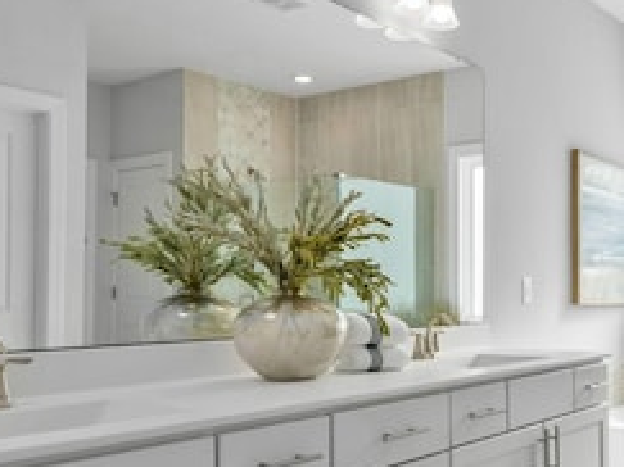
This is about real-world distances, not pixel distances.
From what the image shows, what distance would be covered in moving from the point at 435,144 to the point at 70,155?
4.37 ft

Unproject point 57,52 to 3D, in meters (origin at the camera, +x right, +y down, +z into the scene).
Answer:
(-0.53, -0.38, 1.87)

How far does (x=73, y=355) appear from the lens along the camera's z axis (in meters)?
1.85

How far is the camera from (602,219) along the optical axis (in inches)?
146

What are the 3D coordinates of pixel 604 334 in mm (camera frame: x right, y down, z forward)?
(1408, 486, 3787)

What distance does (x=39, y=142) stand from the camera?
182 cm

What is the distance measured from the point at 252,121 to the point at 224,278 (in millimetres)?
432

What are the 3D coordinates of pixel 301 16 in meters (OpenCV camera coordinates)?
(-0.02, -0.60, 2.37)

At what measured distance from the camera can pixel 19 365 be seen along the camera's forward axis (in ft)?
5.76

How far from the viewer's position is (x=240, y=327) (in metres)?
2.01

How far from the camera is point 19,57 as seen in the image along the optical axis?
180 cm

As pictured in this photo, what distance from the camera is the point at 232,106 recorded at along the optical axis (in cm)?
221

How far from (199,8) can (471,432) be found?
1.26m

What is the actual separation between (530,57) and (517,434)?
5.65 ft

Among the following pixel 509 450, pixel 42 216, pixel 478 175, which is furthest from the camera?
pixel 478 175

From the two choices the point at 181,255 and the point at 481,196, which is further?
the point at 481,196

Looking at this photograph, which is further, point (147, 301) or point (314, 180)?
point (314, 180)

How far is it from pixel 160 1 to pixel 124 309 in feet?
2.40

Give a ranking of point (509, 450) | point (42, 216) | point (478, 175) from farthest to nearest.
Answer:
point (478, 175) → point (509, 450) → point (42, 216)

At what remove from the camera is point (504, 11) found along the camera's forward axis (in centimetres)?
319

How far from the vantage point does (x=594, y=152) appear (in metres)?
3.74

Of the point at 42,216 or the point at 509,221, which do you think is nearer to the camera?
the point at 42,216

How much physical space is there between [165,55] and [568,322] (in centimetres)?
222
